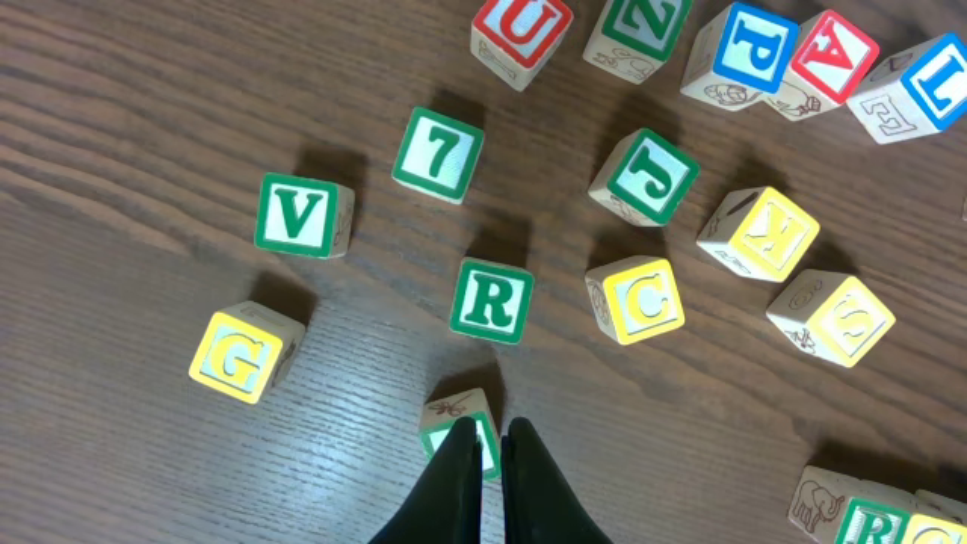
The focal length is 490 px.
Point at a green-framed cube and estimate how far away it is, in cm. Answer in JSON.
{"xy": [441, 145], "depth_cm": 19.3}
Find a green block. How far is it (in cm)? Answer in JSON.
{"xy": [304, 221], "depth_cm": 19.2}
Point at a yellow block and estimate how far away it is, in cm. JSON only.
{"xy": [639, 287], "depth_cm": 20.1}
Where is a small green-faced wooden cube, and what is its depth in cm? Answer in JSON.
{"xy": [464, 405], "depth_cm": 21.5}
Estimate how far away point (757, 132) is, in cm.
22.9
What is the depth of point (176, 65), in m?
0.213
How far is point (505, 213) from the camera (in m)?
0.226
